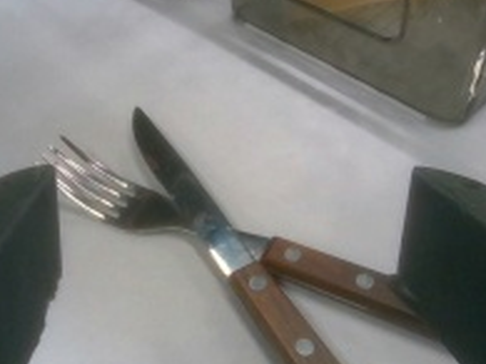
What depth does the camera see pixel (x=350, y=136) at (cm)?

25.7

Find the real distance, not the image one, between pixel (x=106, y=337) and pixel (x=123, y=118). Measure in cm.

11.9

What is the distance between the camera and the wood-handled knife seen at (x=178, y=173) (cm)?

23.5

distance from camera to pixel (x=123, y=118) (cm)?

27.2

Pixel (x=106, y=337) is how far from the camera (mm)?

194

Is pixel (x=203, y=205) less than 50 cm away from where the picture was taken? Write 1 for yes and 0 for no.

1

